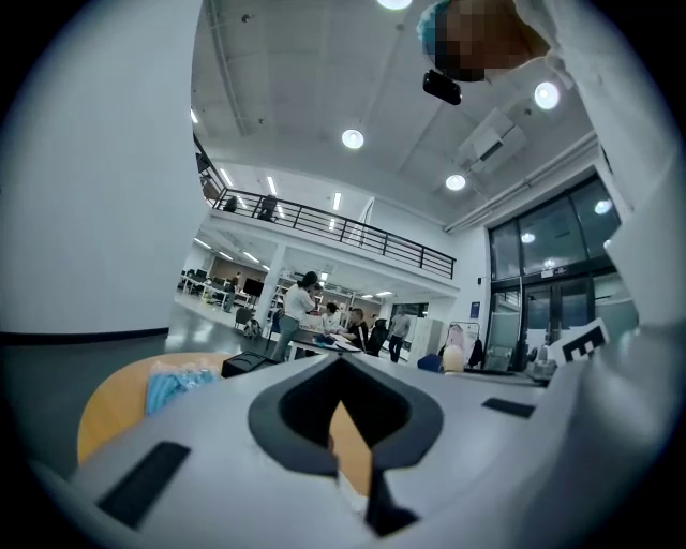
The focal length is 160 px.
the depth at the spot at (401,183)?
4.50 m
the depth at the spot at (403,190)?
4.56 m
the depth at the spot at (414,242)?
4.57 m
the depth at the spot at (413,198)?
4.65 m
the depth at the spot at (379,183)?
4.43 m
